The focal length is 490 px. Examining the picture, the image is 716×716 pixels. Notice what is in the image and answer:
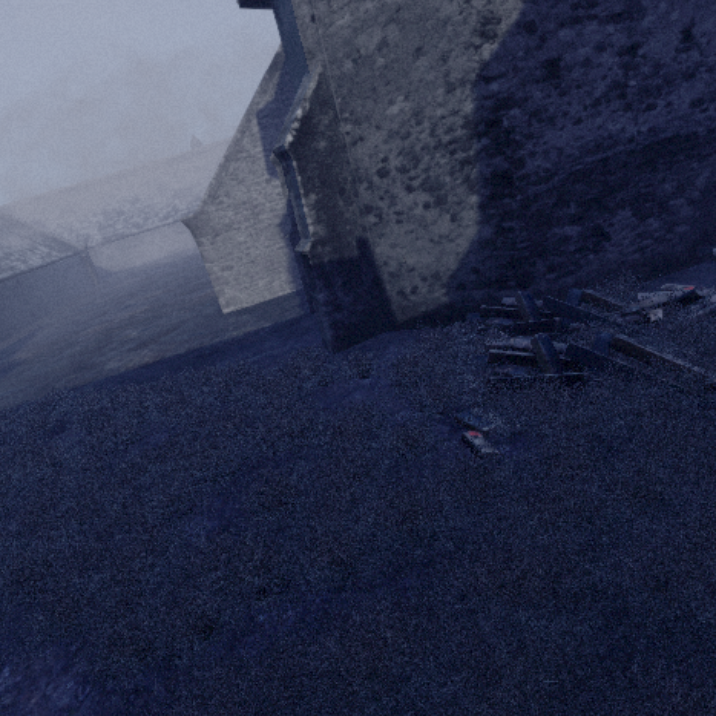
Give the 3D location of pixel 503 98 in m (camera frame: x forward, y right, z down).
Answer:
(7.90, 2.24, -3.99)

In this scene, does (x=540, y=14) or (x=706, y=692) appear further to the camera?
(x=540, y=14)

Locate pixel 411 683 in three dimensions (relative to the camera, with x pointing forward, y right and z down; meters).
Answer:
(3.24, 0.36, 2.22)

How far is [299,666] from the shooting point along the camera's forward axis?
3.46 meters

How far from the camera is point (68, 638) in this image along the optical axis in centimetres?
426

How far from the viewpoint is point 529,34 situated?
7696 mm

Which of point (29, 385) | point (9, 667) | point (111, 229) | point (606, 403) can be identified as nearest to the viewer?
point (9, 667)

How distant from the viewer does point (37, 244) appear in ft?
116

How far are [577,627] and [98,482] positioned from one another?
628 cm

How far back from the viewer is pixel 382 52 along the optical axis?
8.43 meters

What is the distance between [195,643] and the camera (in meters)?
4.09

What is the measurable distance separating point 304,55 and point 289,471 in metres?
7.46

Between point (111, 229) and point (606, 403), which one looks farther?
point (111, 229)

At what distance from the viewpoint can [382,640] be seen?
132 inches

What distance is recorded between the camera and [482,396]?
6.72 meters

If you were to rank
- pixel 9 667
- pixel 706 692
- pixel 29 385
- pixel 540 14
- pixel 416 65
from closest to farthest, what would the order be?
1. pixel 706 692
2. pixel 9 667
3. pixel 540 14
4. pixel 416 65
5. pixel 29 385

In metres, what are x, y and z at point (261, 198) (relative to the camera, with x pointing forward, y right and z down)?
(16.10, -3.17, -5.13)

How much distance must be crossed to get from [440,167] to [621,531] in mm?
6754

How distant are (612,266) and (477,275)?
243 centimetres

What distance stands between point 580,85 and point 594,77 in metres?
0.24

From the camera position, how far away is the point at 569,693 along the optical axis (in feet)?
9.32

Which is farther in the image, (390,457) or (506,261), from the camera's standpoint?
(506,261)

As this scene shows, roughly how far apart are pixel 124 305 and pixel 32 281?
33.7 feet
